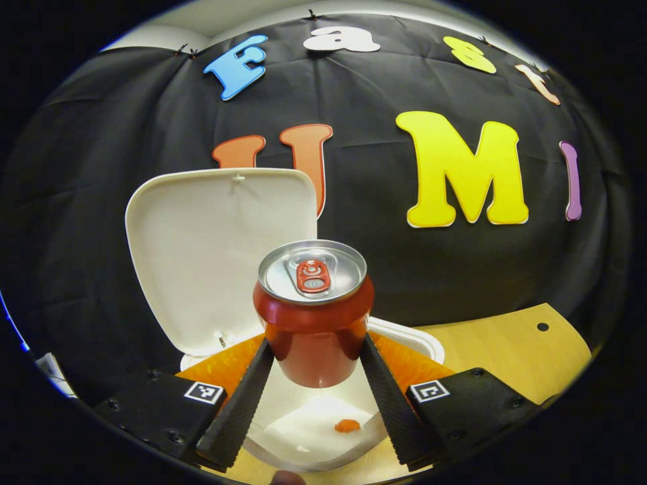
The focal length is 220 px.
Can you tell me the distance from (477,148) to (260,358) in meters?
0.60

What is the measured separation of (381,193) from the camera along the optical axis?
458 mm

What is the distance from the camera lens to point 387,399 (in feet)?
0.22

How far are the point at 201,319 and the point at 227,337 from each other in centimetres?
4.0

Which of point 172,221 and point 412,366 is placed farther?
point 172,221

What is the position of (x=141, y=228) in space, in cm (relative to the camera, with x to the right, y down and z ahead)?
(-14.2, -1.4, 12.4)

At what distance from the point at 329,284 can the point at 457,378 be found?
7.7 centimetres

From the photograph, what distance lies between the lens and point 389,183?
0.45 meters

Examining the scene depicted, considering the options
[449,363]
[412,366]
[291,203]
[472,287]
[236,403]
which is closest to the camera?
[236,403]

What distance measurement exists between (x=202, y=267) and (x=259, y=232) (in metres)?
0.07

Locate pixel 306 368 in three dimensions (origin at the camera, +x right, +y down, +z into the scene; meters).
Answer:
(-0.010, 0.082, 0.103)

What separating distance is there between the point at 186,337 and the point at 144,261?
0.312ft

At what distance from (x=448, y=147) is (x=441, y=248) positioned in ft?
0.91

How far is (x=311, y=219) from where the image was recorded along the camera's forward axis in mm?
262

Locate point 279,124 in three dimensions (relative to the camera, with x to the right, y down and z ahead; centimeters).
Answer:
(-11.0, -34.2, 46.3)

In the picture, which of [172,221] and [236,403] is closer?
[236,403]

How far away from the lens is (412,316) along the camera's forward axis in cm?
53.0

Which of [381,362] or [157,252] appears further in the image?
[157,252]

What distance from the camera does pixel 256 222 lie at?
20.9 centimetres

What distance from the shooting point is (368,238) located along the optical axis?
1.595 ft

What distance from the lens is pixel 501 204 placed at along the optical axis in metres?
0.40

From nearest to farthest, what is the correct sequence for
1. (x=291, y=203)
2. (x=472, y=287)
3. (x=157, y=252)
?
(x=157, y=252) → (x=291, y=203) → (x=472, y=287)

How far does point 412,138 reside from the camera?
41.3cm
